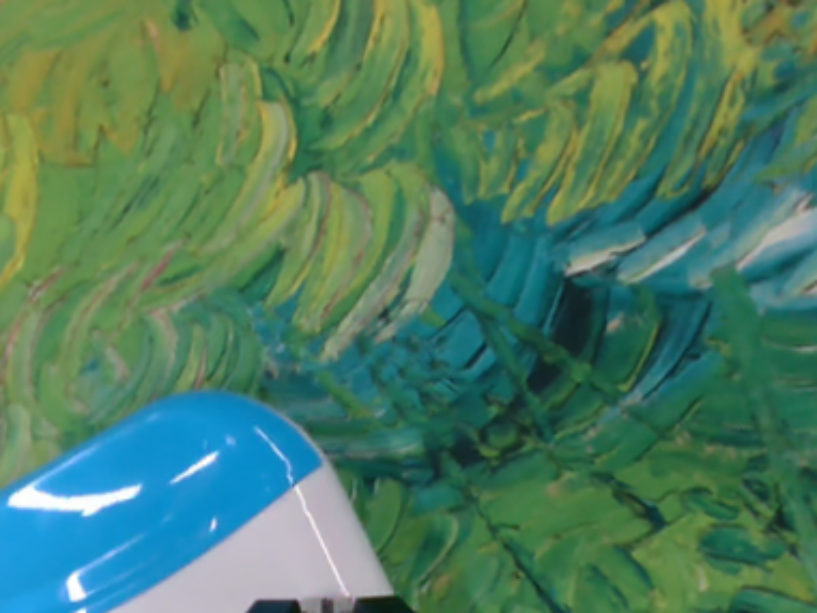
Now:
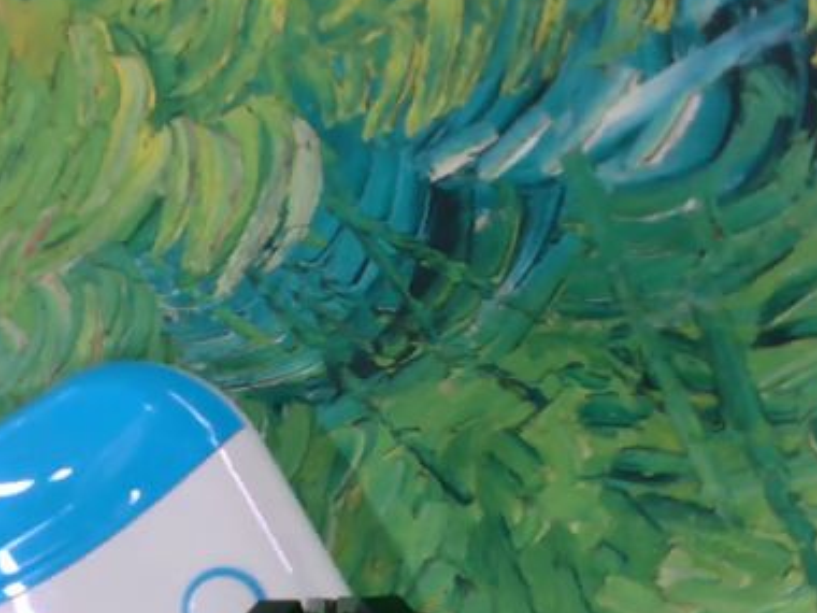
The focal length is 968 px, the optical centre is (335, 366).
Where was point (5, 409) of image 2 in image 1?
[93, 432]
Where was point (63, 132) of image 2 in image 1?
[199, 170]
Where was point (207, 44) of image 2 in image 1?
[356, 100]
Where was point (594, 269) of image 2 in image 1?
[735, 393]
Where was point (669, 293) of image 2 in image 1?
out of view
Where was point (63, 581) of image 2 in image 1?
out of view
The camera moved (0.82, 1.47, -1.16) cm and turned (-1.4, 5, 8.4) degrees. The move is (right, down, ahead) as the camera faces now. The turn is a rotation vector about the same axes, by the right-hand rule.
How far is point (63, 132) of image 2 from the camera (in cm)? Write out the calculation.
Match in image 1: (199, 170)
Lens distortion: small
Without the rotation = (199, 170) rotated by (1.4, -5, -8.4) degrees = (81, 170)
Parallax in y = 170 - 132 = 38 px
Pixels from centre = 170 - 366 = -196 px
Depth = (focal length * move down - pixels from centre * move ahead) / parallax = (968 * 1.47 - (-196) * (-1.16)) / 38 = (1422.96 - 227.36) / 38 = 1195.6 / 38 = 31.5 cm
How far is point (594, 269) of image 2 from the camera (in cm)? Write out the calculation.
Match in image 1: (735, 393)
Lens distortion: small
Without the rotation = (735, 393) rotated by (1.4, -5, -8.4) degrees = (638, 318)
Parallax in y = 318 - 269 = 49 px
Pixels from centre = 318 - 366 = -48 px
Depth = (focal length * move down - pixels from centre * move ahead) / parallax = (968 * 1.47 - (-48) * (-1.16)) / 49 = (1422.96 - 55.68) / 49 = 1367.28 / 49 = 27.9 cm
